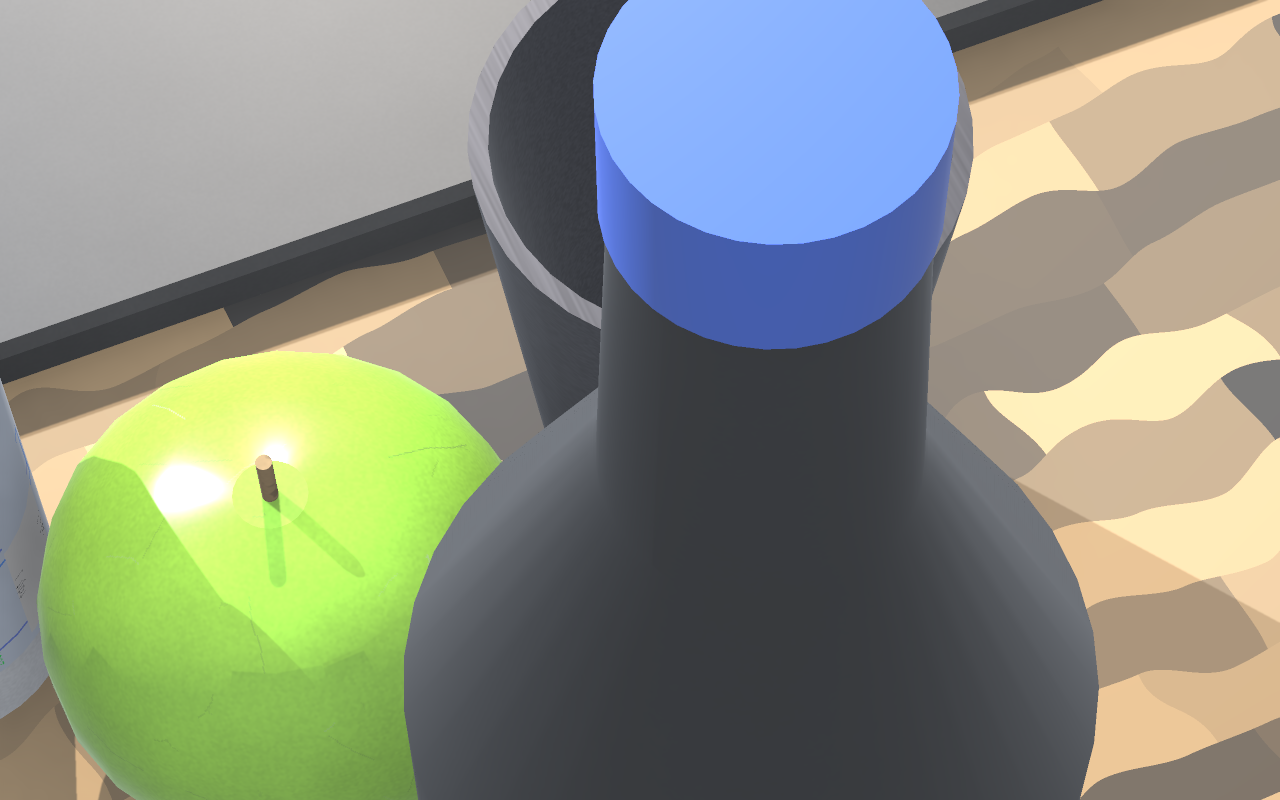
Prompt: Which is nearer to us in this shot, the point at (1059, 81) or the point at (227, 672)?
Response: point at (227, 672)

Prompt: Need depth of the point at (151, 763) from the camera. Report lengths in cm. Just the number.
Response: 54.8

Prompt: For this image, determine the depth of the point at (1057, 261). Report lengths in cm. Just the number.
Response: 64.3

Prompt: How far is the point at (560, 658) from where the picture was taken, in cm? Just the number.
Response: 36.7

